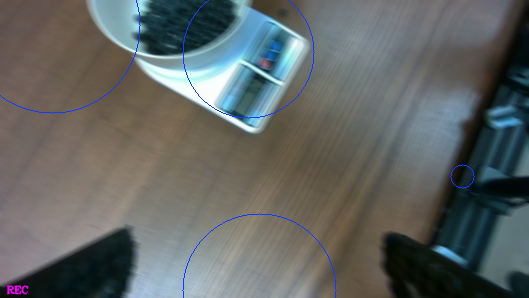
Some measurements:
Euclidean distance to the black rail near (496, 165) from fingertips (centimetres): 39.1
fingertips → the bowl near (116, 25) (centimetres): 30.5
